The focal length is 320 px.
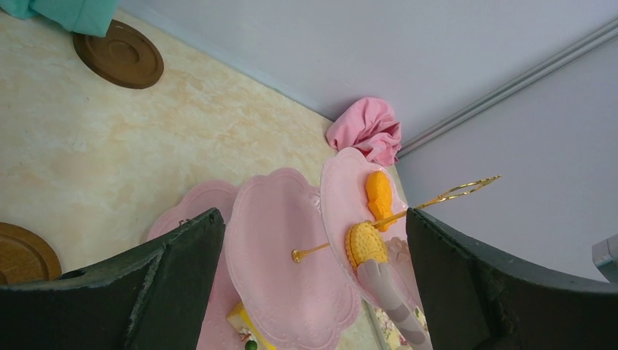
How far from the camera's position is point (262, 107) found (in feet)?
2.023

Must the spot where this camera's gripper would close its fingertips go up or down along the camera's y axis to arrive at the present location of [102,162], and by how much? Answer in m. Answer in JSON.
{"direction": "up", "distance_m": 0.033}

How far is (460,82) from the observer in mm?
808

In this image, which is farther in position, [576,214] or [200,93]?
[576,214]

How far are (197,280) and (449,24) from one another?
2.358 ft

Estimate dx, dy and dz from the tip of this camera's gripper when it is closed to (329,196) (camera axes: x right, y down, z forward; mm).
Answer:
(13, -1, 115)

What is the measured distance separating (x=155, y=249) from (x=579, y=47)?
0.993 metres

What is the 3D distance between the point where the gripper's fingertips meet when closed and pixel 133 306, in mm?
87

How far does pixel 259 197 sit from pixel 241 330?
0.159 meters

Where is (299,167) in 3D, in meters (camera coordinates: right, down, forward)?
(-0.029, -0.015, 0.609)

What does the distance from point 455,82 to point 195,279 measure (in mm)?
848

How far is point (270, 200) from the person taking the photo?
13.91 inches

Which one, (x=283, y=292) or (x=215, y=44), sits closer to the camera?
(x=283, y=292)

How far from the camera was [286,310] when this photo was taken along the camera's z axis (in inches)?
12.19

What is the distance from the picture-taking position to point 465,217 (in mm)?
847

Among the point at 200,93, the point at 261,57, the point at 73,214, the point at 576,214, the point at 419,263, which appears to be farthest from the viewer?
the point at 576,214

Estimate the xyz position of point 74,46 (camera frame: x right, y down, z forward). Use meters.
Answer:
(-0.303, -0.162, 0.393)

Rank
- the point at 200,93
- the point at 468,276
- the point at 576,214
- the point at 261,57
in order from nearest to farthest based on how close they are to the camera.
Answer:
the point at 468,276 → the point at 200,93 → the point at 261,57 → the point at 576,214

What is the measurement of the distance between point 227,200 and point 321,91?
0.419 m

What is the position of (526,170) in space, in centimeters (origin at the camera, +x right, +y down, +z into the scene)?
(52.5, -1.2, 77.1)

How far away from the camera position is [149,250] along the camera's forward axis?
9.4cm

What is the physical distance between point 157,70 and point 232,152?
0.528 feet

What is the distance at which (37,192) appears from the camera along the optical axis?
0.298 m

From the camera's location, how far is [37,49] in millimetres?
361

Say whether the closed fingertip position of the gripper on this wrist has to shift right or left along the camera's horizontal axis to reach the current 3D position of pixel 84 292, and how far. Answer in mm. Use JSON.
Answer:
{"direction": "left", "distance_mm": 44}

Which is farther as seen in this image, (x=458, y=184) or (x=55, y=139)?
(x=458, y=184)

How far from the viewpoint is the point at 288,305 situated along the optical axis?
0.315m
